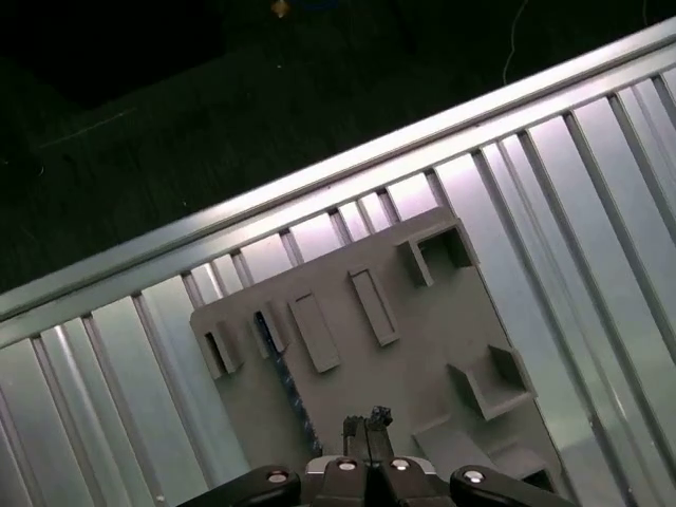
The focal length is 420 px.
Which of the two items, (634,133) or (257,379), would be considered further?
(634,133)

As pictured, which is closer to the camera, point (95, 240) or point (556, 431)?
point (556, 431)

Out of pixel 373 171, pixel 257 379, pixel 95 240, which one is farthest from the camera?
pixel 95 240

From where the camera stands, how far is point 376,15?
3.810ft

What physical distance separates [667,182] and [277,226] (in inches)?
12.00

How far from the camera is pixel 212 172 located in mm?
1119

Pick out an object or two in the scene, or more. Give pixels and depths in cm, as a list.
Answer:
- ram [284, 370]: 28.8 cm
- plate [423, 316]: 30.5 cm

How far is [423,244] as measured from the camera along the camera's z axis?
305 millimetres

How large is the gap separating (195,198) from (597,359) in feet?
3.313

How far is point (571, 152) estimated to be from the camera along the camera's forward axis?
0.322 m

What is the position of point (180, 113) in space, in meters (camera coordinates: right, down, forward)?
(-0.424, -0.395, 1.129)

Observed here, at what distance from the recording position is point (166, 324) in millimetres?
307

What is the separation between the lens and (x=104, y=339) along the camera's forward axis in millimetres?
305

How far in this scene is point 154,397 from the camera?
0.996 ft

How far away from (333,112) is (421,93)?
0.251 meters

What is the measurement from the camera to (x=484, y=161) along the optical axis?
12.69 inches

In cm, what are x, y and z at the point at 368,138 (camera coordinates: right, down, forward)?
(8.6, -32.8, 113.9)

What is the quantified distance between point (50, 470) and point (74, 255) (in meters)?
0.942
